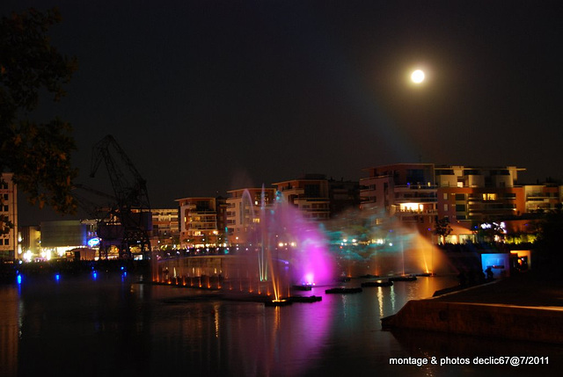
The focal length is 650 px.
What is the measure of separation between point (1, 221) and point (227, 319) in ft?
58.7

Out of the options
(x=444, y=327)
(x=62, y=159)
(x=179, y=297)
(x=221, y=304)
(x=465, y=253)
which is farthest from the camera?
(x=465, y=253)

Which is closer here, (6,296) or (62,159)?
(62,159)

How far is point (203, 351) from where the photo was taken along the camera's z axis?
22156 mm

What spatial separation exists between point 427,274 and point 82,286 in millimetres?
32346

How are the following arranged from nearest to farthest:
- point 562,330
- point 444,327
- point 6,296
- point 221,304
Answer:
point 562,330
point 444,327
point 221,304
point 6,296

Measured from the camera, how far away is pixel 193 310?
34.5m

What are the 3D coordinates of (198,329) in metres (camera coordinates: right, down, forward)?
(-3.47, 5.87, 27.31)

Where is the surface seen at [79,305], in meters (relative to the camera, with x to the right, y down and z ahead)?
(-12.80, 7.42, 41.50)

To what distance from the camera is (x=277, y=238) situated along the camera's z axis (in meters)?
78.3

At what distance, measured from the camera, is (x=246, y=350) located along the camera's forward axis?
22172mm

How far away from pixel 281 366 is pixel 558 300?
33.8 feet

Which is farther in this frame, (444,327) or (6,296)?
(6,296)

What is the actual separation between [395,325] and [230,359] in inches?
242

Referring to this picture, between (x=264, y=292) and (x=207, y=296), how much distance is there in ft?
12.4

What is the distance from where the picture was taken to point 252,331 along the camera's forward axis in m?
25.9

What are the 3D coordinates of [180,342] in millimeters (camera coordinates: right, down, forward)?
(-3726, 5695, 24219)

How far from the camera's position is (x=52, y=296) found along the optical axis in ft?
164

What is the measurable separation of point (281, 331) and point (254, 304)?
10.1 m

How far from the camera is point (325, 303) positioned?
3484 centimetres

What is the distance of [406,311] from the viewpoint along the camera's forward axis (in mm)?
22156

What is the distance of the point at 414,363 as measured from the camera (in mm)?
18172

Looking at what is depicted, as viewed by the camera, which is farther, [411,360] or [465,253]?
[465,253]
